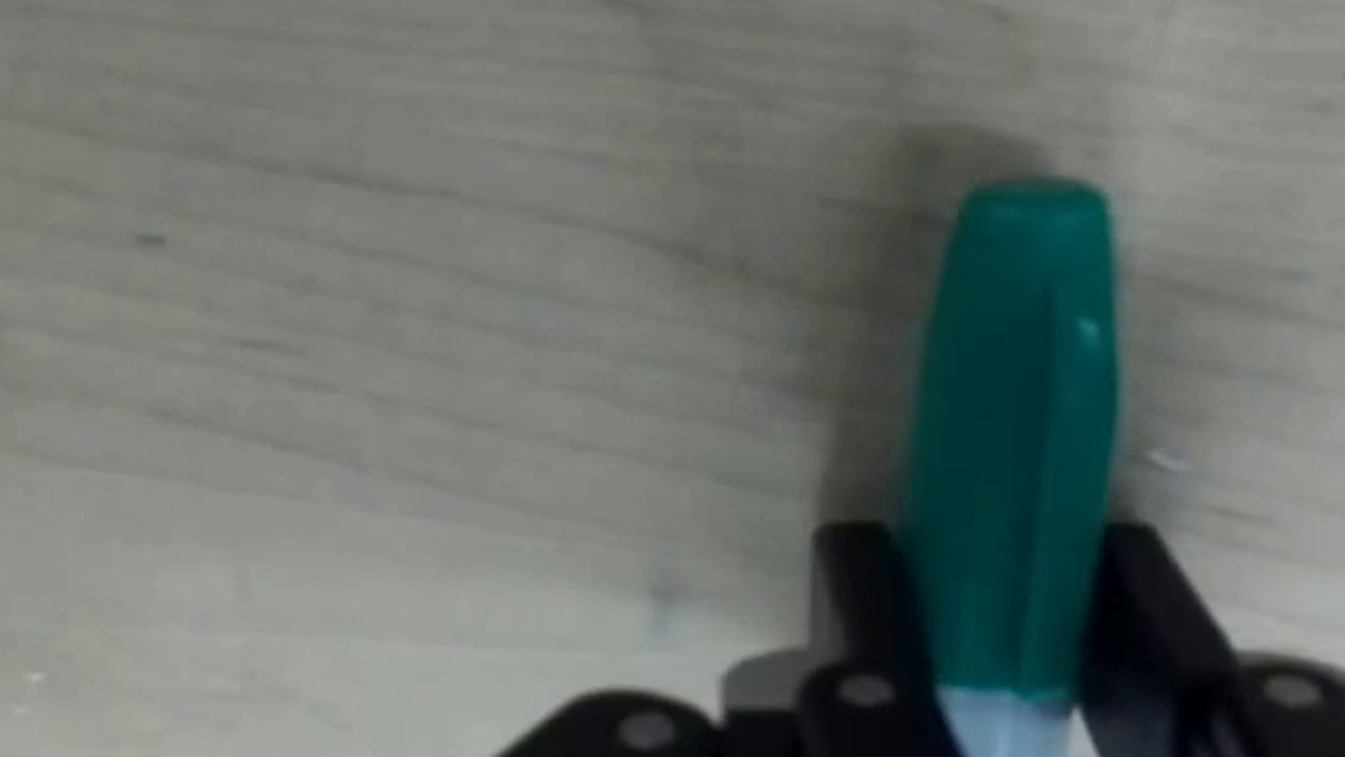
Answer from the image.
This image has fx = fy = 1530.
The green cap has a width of 0.020 meters.
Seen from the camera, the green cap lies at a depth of 0.148 meters.
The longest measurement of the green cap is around 0.051 meters.
